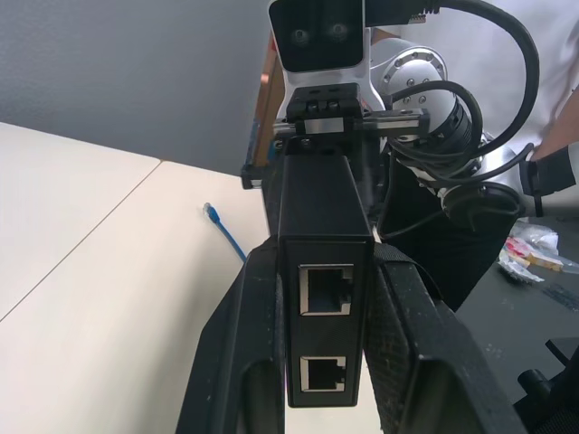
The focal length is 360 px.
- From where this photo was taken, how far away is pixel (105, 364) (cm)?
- Its depth is about 28.7 cm.
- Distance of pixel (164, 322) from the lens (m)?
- Around 0.339 m.
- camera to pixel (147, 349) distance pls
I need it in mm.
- Somewhere near 309 mm.
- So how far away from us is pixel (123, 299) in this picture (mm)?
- Approximately 352 mm.
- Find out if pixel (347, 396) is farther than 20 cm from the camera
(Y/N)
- N
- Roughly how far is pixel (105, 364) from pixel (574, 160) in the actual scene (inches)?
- Roughly 17.0 in in a straight line.
